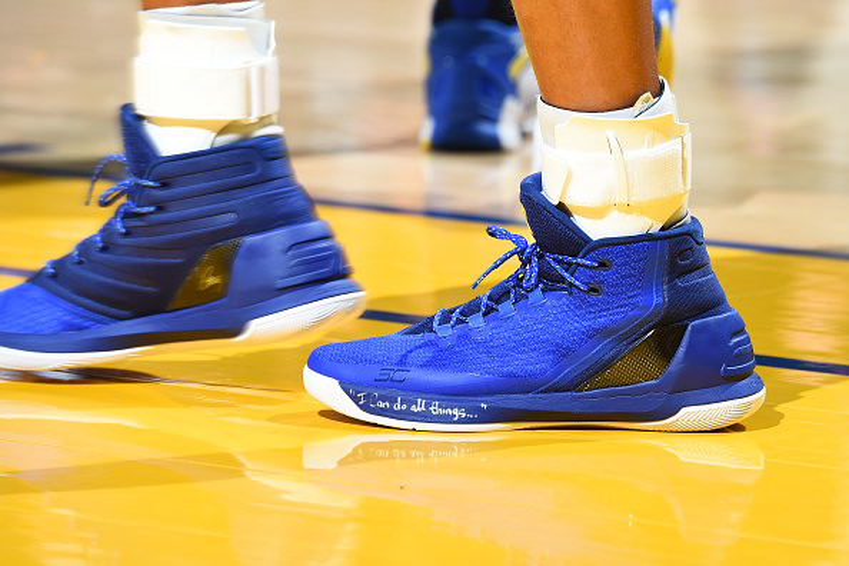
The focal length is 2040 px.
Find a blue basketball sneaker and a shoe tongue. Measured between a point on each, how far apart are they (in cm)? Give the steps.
Blue basketball sneaker: at (562, 340), depth: about 138.6 cm
Shoe tongue: at (550, 222), depth: about 138.4 cm
Gap across the image: about 8.1 cm
Depth gap = 138.6 - 138.4 = 0.2 cm
Distance = sqrt(gap across the image^2 + depth gap^2) = sqrt(8.1^2 + 0.2^2) = 8.1 cm
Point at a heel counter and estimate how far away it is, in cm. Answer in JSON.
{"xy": [286, 260], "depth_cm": 148.7}
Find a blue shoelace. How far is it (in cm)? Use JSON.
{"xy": [518, 282], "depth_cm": 142.1}
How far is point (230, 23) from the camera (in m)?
1.50
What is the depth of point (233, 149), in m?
1.48
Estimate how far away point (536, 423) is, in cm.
139.6
